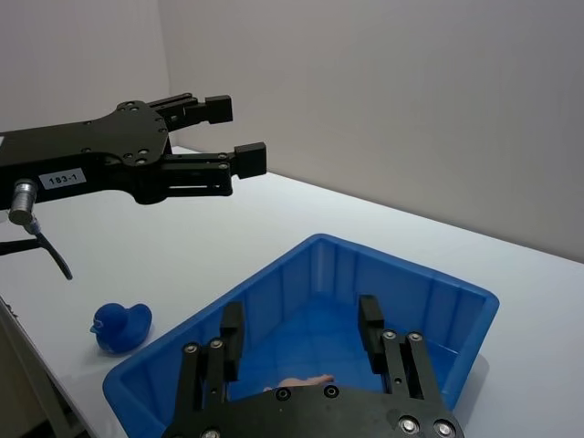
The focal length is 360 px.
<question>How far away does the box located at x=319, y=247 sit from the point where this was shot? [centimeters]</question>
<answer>~38 centimeters</answer>
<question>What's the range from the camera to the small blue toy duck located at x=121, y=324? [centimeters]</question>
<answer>~34 centimeters</answer>
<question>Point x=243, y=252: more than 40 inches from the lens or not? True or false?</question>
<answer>false</answer>
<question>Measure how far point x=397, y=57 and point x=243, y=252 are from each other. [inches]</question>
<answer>~14 inches</answer>
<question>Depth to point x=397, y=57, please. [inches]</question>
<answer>~21 inches</answer>
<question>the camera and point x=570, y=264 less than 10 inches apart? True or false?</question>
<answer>false</answer>
